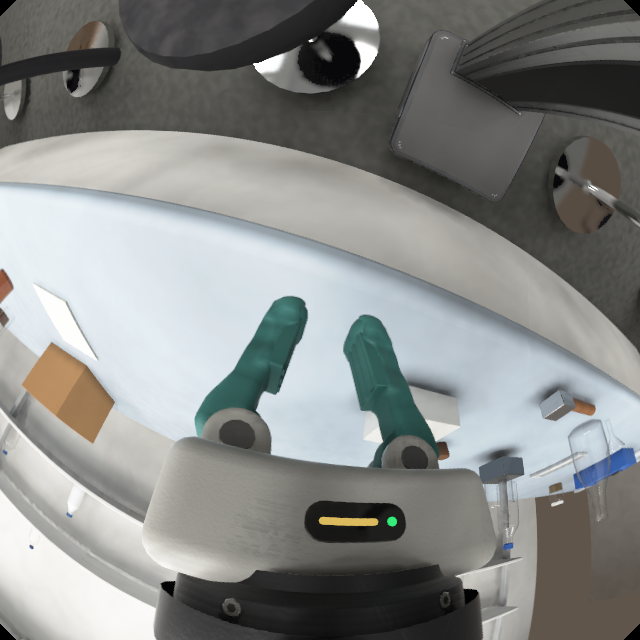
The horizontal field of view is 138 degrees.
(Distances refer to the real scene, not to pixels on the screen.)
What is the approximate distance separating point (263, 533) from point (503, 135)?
922 mm

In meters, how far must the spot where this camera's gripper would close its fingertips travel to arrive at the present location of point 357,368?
0.027

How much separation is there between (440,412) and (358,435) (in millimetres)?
243

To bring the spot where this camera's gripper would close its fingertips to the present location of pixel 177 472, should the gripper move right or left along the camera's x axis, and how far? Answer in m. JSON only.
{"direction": "left", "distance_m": 0.027}

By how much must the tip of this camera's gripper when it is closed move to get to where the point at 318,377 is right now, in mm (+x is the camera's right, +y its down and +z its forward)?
(-5, 83, 270)

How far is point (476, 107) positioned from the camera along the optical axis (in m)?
0.480

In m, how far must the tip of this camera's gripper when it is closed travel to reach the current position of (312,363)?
0.255

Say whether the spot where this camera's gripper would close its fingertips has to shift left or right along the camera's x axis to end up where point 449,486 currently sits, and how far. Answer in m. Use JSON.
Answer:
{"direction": "right", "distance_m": 0.025}

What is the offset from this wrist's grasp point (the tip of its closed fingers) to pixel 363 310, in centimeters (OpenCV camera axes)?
(4.4, -1.3, 16.4)

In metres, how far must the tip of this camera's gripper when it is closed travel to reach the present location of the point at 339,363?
0.245

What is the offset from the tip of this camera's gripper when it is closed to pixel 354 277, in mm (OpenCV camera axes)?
(32, -46, 142)

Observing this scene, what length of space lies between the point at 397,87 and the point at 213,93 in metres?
0.713

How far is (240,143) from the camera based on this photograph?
0.766 meters

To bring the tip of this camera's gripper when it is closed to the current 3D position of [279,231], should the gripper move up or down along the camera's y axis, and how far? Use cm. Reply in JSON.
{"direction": "up", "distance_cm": 9.8}

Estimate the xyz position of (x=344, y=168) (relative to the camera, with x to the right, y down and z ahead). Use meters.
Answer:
(0.083, -0.512, 0.796)

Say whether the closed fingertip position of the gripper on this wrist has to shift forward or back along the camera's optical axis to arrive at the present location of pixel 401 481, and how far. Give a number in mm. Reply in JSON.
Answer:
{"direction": "back", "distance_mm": 78}

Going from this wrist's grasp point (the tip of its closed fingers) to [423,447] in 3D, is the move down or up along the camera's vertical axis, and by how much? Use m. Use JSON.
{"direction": "down", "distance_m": 0.036}

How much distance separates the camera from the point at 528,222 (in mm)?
864

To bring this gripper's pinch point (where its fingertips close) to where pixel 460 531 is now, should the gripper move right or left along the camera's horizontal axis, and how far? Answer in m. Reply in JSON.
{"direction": "right", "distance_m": 0.026}

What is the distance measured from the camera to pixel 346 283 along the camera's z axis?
0.878ft
